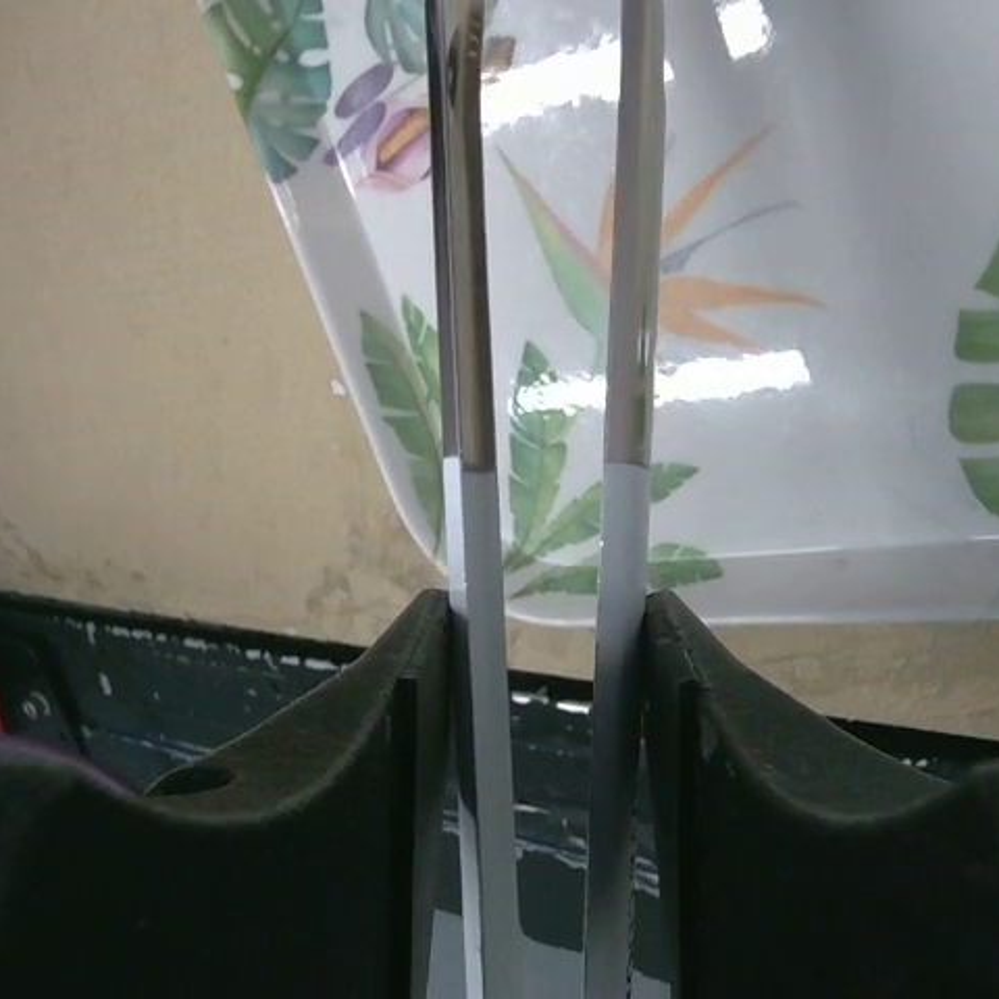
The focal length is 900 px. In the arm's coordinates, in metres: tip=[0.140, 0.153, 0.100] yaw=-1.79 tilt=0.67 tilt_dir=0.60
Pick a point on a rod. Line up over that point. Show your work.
Rod: pixel (479, 858)
Where the gripper would land: (734, 439)
Offset right in the image ≈ 0.009 m (measured parallel to the ground, though from here the point appears left of the landing spot)
Offset up in the image ≈ -0.022 m
Image right, in the arm's axes = (cos(yaw), sin(yaw)) = (cos(-1.79), sin(-1.79)) = (-0.217, -0.976)
Image up, in the arm's axes = (-sin(yaw), cos(yaw)) = (0.976, -0.217)
Move = offset right · image right + offset up · image up = 0.009 · (-0.217, -0.976) + (-0.022) · (0.976, -0.217) = (-0.023, -0.004) m
Goal = tip + move = (0.140, 0.153) + (-0.023, -0.004) = (0.117, 0.149) m
Length of the move = √((-0.023)² + (-0.004)²) = 0.023 m
Lined up to begin with (within 0.02 m)? 0.023 ≥ 0.02, so no
